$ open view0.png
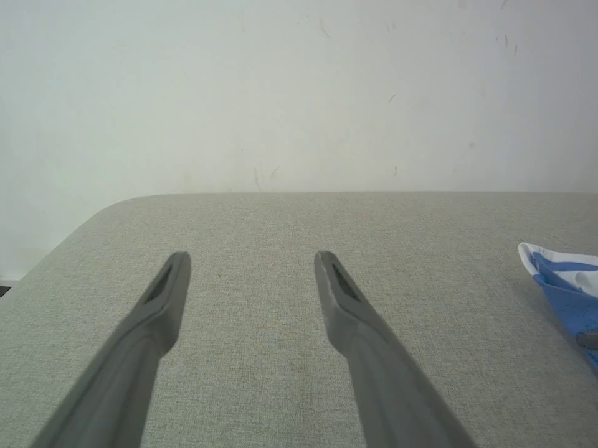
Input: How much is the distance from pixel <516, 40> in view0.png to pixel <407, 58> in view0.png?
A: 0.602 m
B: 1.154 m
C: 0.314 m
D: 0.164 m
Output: D
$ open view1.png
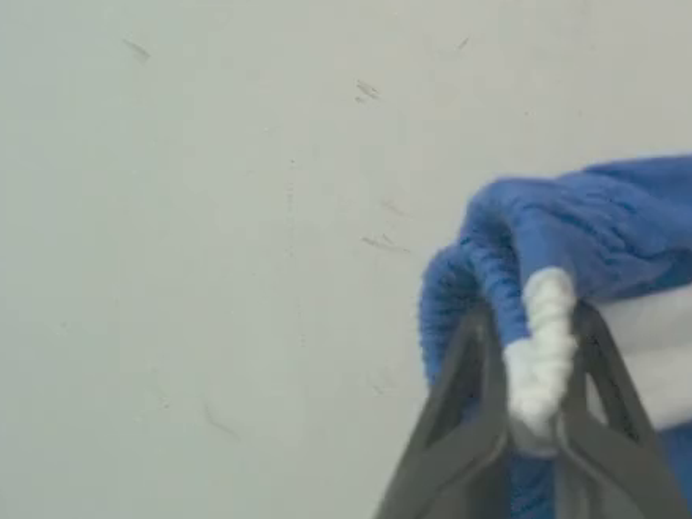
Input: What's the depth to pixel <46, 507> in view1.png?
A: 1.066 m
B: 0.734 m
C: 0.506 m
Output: C
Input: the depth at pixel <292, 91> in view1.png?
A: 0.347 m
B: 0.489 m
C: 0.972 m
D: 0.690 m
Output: B
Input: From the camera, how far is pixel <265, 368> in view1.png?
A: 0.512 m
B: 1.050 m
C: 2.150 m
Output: A
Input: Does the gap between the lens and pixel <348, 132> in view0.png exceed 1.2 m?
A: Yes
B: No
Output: B
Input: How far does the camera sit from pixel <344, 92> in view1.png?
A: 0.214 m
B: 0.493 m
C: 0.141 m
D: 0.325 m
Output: B
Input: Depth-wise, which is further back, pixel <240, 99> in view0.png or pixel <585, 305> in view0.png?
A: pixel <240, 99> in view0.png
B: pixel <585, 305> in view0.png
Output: A
